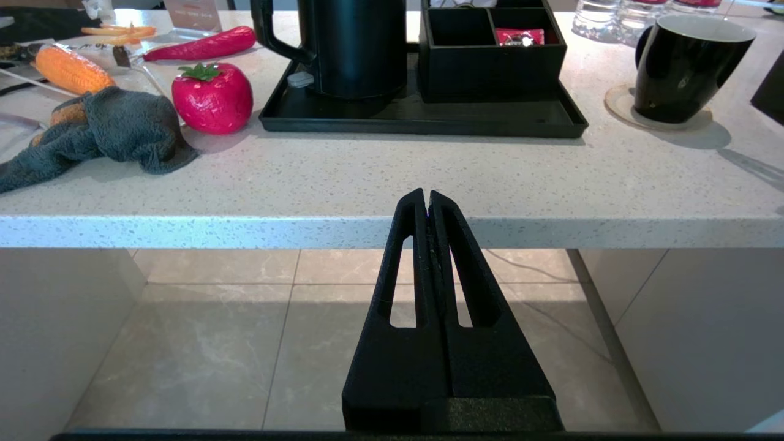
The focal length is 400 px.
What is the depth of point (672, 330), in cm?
94.4
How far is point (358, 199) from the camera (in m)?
0.36
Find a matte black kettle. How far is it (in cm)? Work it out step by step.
Position in the image: (350, 54)
Edge pixels: (271, 49), (405, 49)
Size in pixels = 405 − 271 = 134 px
True size ≈ 16.5 cm
Depth = focal length × true size ÷ size in pixels = 400 × 16.5 ÷ 134 = 49.3 cm
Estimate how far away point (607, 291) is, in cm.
125.1
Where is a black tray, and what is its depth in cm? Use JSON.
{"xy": [542, 117], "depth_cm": 47.7}
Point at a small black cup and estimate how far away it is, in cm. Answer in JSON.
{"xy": [693, 46], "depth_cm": 40.2}
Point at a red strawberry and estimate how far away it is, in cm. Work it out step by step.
Position in the image: (211, 89)
Edge pixels: (212, 64), (212, 133)
Size in pixels = 133 − 64 = 69 px
True size ≈ 7.1 cm
Depth = focal length × true size ÷ size in pixels = 400 × 7.1 ÷ 69 = 41.2 cm
